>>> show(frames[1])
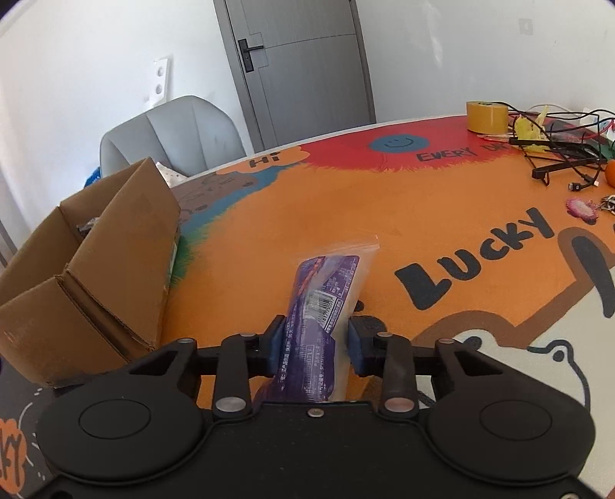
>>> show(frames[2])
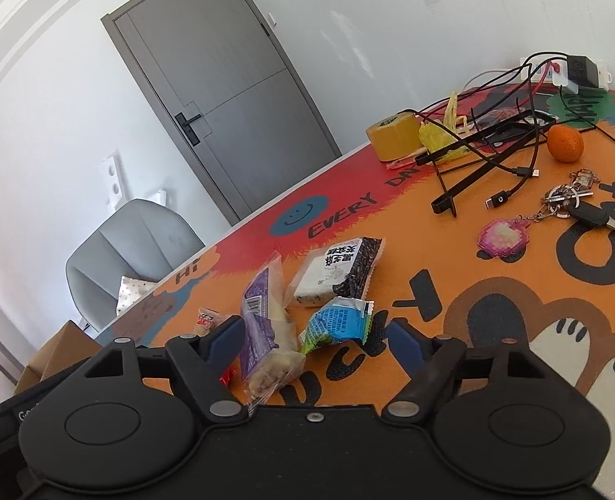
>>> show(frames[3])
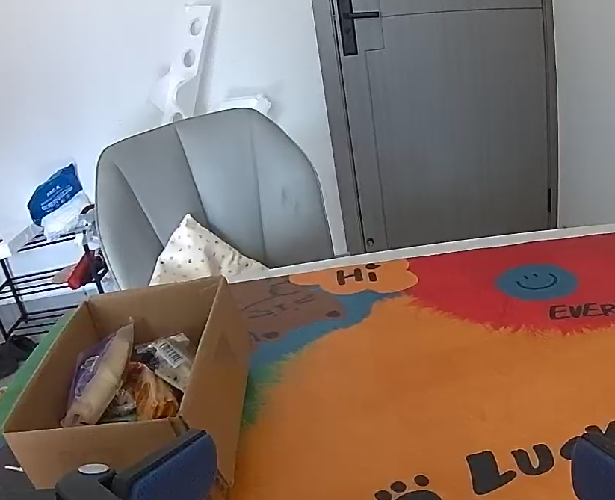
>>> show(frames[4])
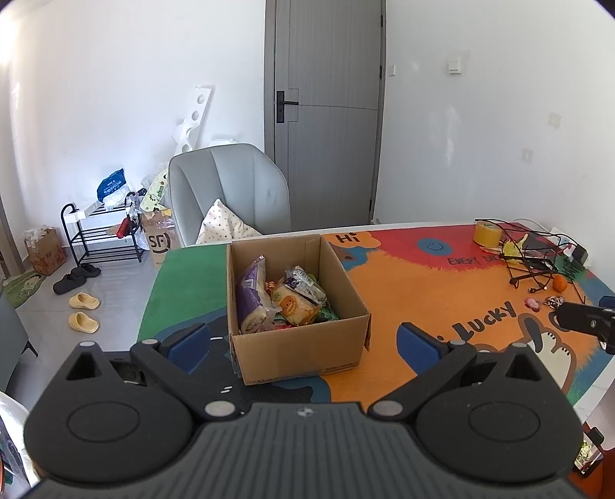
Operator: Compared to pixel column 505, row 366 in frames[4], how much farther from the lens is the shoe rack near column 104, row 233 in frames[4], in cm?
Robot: ~174.3 centimetres
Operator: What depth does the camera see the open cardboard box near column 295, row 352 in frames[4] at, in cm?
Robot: ~29.8 centimetres
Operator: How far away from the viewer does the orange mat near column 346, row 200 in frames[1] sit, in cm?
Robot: ~29.4 centimetres
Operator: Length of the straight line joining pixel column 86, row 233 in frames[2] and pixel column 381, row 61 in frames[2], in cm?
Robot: ~196.5 centimetres
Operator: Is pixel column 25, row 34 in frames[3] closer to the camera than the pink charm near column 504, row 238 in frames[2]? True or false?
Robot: False
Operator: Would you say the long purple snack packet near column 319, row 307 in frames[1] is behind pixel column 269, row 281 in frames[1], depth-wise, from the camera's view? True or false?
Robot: False
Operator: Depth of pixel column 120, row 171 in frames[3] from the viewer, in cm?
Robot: ~104.0 centimetres
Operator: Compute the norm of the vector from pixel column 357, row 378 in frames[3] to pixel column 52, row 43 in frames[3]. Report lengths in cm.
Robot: ~204.3 centimetres
